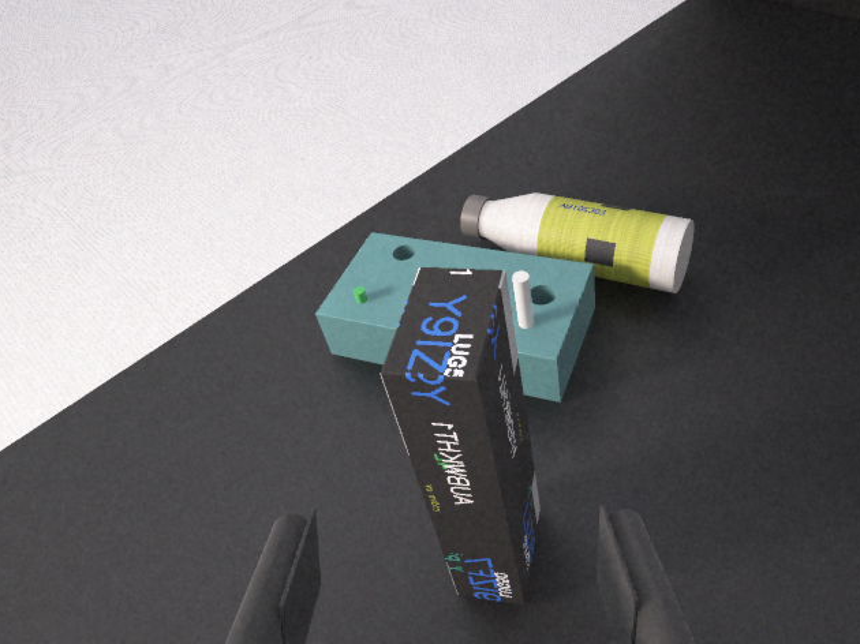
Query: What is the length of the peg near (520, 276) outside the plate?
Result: 3.7 cm
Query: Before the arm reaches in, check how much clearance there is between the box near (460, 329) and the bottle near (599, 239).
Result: 16.1 cm
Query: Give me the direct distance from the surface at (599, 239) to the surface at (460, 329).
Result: 24.0 cm
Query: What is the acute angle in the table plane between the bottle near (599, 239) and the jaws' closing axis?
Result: 27 deg
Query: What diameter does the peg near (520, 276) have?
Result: 0.9 cm
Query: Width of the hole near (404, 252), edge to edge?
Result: 1.5 cm
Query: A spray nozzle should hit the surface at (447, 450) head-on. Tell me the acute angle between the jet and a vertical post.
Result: 90 deg
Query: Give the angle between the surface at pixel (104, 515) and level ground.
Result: 0 deg
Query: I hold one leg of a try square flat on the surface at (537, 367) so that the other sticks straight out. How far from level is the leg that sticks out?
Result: 0 deg
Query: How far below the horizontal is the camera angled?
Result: 45 deg
